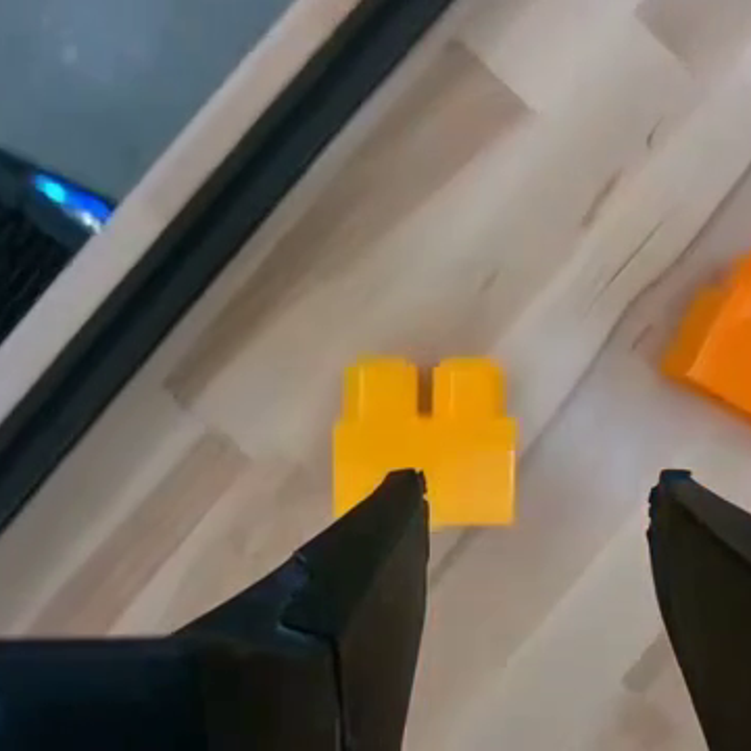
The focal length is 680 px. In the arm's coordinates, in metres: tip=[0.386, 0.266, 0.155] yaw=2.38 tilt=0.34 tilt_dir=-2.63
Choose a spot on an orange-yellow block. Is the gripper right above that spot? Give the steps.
Orange-yellow block: pixel (453, 445)
Spot straight below the gripper: (472, 430)
Offset right in the image ≈ -0.006 m
Offset up in the image ≈ -0.005 m
Image right, in the arm's axes = (cos(yaw), sin(yaw)) = (cos(2.38), sin(2.38)) = (-0.724, 0.690)
Image up, in the arm's axes = (-sin(yaw), cos(yaw)) = (-0.690, -0.724)
Move = offset right · image right + offset up · image up = -0.006 · (-0.724, 0.690) + (-0.005) · (-0.690, -0.724) = (0.008, -0.001) m
Target = tip + move = (0.386, 0.266) + (0.008, -0.001) = (0.394, 0.265) m
Length of the move = √(0.008² + (-0.001)²) = 0.008 m
Lined up (within 0.02 m)? 0.008 < 0.02, so yes
